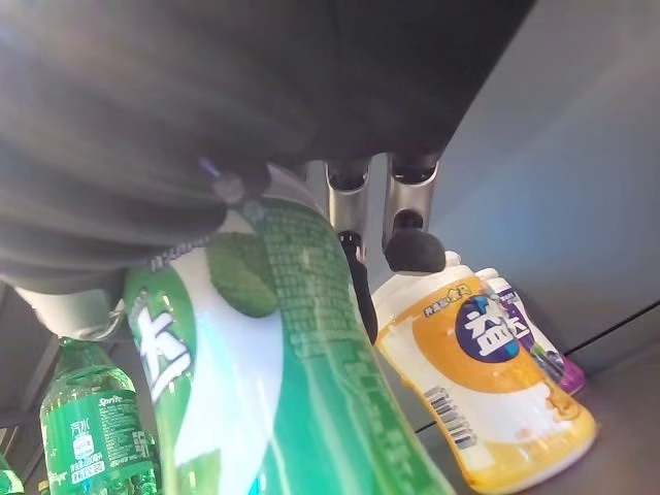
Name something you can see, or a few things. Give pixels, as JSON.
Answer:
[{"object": "purple bottle", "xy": [548, 361]}, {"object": "green can", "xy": [278, 392]}]

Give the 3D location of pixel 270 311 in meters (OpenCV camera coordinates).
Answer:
(-0.010, 0.011, 0.074)

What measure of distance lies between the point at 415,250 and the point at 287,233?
0.066 m

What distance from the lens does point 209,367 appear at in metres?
0.070

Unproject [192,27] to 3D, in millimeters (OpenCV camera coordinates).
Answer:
(-19, -36, 50)

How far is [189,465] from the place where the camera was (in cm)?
6.5

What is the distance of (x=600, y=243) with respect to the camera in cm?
23.2

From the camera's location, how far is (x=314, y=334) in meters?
0.073

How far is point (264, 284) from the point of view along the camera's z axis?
0.250 feet

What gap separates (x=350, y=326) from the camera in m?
0.082

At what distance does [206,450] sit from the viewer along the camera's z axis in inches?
2.56

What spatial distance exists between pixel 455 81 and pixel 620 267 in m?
0.237

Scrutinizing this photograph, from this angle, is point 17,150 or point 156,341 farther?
point 156,341

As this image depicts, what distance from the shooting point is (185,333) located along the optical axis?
73mm

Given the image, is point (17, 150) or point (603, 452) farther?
point (603, 452)

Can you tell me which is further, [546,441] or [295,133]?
[546,441]

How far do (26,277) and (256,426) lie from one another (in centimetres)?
6.3

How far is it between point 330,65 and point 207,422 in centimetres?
7.6
